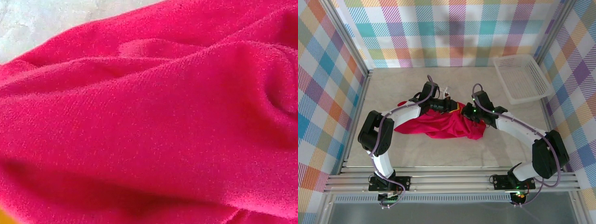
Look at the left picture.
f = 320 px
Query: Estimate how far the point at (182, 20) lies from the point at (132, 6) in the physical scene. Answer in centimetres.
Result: Just about 7 centimetres.
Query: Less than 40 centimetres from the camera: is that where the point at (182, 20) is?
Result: Yes
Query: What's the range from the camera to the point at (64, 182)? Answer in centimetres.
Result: Roughly 9 centimetres from the viewpoint.
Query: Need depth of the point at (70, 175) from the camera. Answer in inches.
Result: It's roughly 3 inches from the lens.
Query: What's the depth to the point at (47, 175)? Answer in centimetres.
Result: Maybe 9 centimetres.
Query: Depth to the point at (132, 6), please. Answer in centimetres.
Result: The depth is 26 centimetres.
